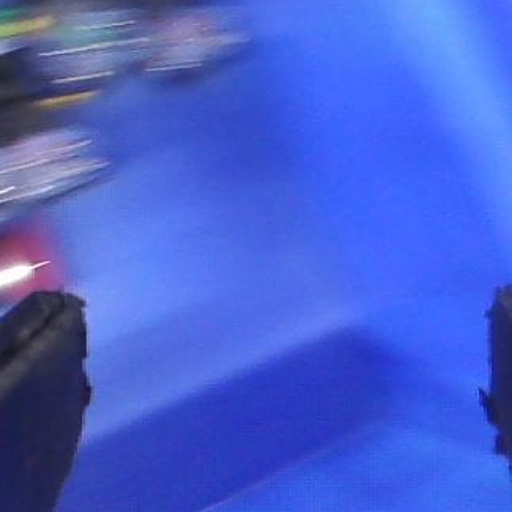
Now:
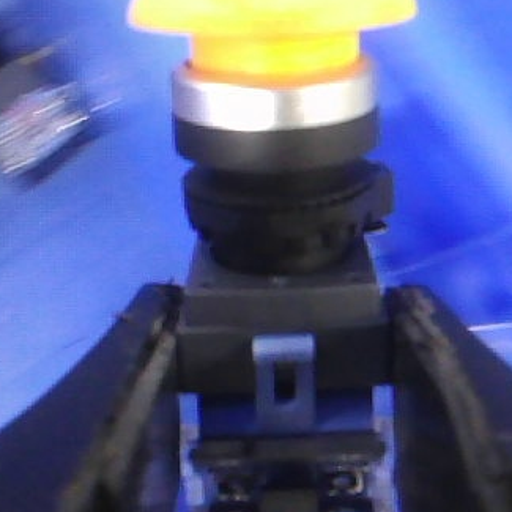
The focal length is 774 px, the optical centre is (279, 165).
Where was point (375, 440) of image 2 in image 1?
moved
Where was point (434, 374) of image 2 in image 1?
on the gripper
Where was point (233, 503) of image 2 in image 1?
moved
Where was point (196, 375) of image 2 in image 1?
moved
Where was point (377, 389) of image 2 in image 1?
moved
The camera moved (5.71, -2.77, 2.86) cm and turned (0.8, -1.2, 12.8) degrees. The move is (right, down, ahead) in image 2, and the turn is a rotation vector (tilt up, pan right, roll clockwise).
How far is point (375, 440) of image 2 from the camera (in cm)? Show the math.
Match in image 1: it moved, so can't triangulate
Estimated depth ≈ 10.4 cm
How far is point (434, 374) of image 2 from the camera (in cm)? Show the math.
Match in image 1: it moves with the camera, so can't triangulate
Estimated depth ≈ 8.7 cm
